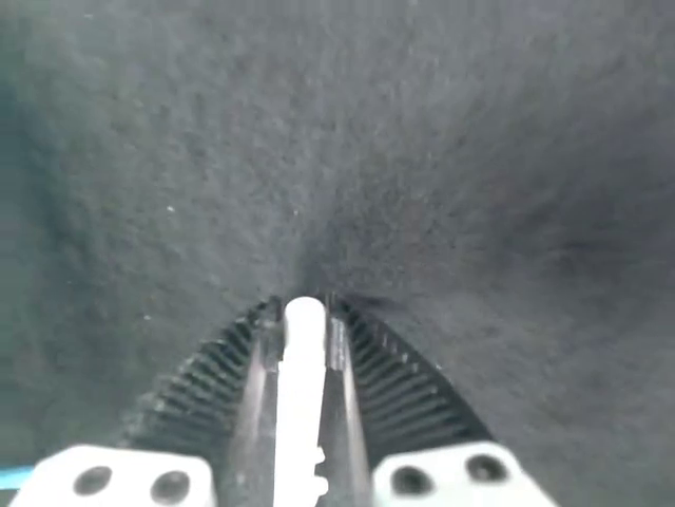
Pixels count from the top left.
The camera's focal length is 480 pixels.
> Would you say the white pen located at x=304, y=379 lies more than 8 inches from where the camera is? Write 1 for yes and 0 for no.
0
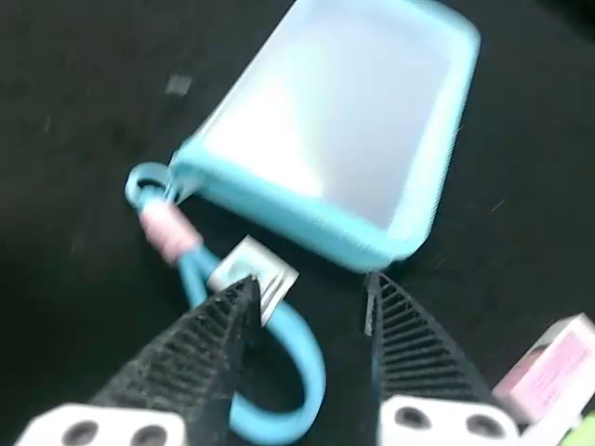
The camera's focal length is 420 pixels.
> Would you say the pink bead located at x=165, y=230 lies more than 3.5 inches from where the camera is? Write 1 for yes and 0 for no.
1
